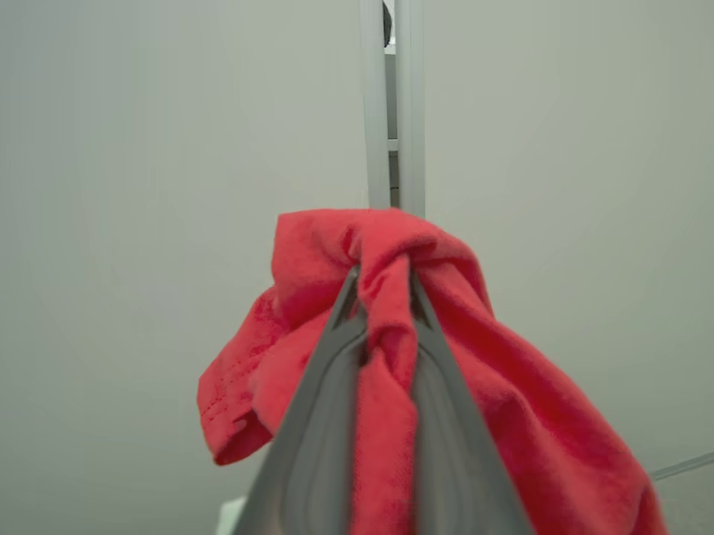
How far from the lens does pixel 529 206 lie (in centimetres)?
53.8

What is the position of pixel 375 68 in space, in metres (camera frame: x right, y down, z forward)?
(0.025, -0.259, 0.461)

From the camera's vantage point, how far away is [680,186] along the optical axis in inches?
22.73

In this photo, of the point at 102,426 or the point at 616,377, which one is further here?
the point at 616,377

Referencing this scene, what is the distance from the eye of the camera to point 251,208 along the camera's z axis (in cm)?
47.3

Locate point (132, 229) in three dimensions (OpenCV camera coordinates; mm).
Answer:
(-276, -47, 452)

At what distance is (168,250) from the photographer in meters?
0.466

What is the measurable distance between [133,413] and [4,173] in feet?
1.105

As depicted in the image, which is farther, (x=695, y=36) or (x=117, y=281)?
(x=695, y=36)

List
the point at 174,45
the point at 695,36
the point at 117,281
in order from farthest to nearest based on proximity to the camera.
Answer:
the point at 695,36 > the point at 117,281 > the point at 174,45

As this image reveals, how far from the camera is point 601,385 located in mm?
640

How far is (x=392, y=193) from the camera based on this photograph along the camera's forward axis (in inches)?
20.36

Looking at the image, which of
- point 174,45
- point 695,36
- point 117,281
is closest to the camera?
point 174,45

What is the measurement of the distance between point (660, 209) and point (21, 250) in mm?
929

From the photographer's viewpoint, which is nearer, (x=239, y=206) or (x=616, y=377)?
(x=239, y=206)

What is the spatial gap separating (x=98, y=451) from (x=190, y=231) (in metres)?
0.334

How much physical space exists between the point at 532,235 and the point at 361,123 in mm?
308

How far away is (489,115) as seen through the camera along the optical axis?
1.617ft

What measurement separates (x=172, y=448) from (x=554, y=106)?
0.734 metres

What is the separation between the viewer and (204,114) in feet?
1.438

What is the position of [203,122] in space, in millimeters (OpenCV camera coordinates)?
(-186, -177, 440)

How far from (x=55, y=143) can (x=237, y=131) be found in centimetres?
20.6

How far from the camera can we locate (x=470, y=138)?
0.497 m
